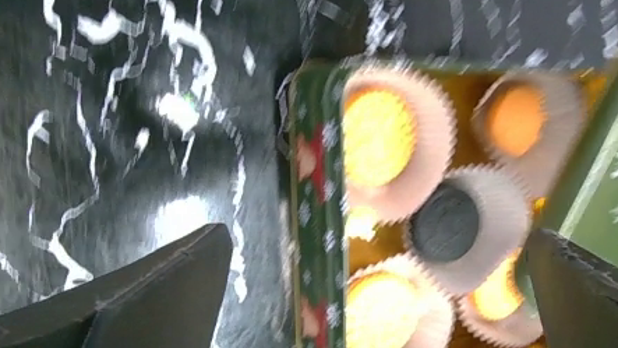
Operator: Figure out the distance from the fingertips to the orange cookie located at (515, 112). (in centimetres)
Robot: 19.5 centimetres.
